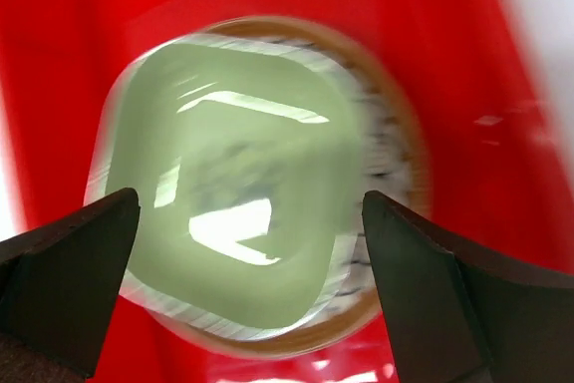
Q1. Hey, is the green plate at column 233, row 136 within 4 centimeters of your fingertips right now?
A: No
B: Yes
A1. A

